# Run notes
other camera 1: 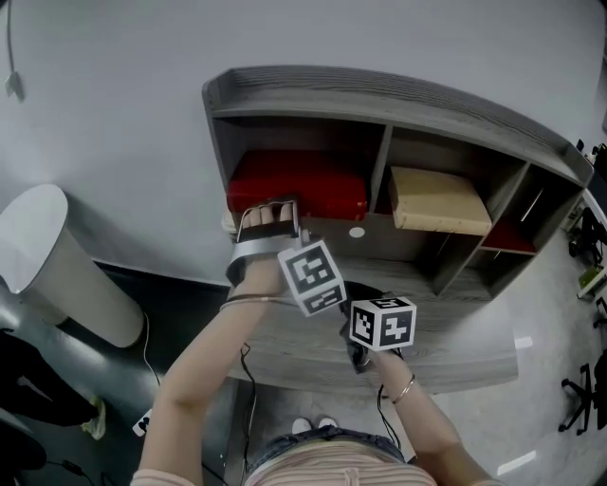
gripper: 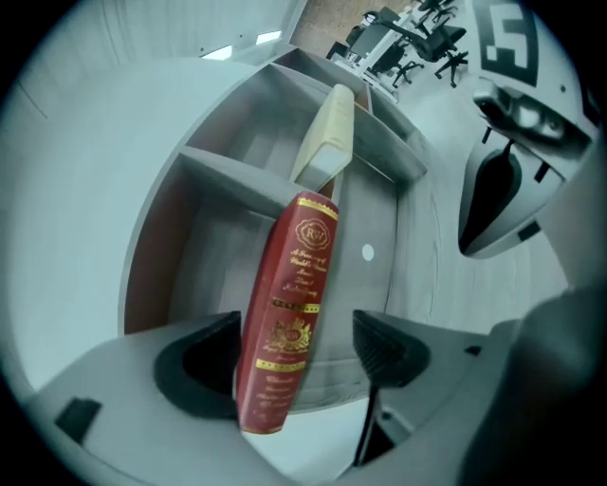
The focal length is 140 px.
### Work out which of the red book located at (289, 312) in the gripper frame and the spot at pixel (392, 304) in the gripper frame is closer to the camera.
The red book located at (289, 312) in the gripper frame.

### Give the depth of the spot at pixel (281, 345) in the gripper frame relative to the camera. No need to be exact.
108 mm.

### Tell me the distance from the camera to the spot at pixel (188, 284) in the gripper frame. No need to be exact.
214 mm.

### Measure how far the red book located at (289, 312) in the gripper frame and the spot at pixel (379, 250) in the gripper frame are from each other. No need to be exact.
388 mm.

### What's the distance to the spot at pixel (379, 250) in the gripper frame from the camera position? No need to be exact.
412 mm.

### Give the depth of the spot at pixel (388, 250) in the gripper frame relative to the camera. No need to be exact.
427 mm.

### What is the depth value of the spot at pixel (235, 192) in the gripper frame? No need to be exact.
205 mm.

